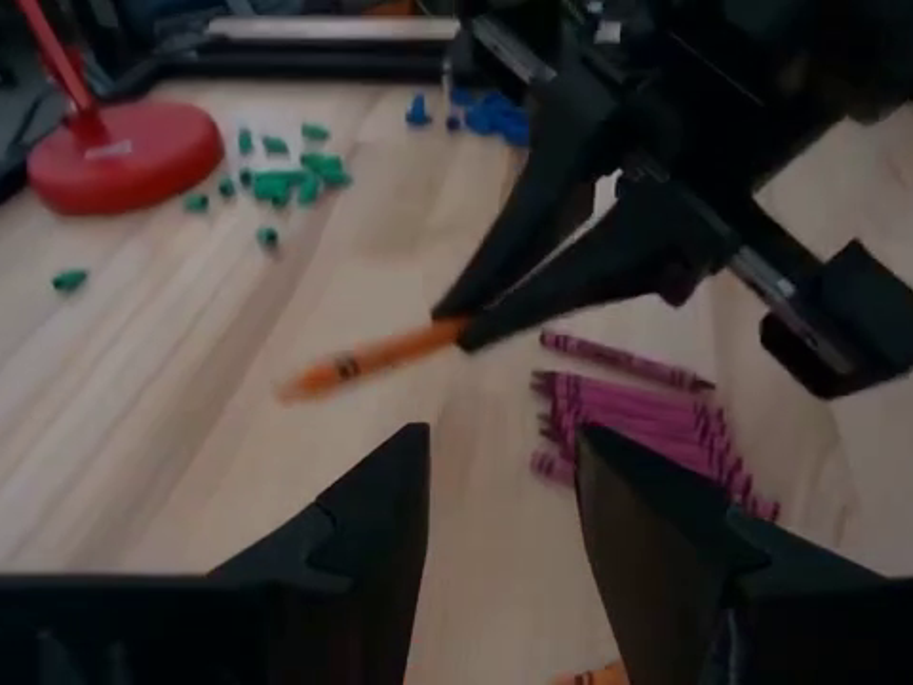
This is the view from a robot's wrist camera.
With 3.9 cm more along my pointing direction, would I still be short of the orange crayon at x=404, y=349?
Yep.

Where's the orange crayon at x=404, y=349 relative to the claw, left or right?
Left.

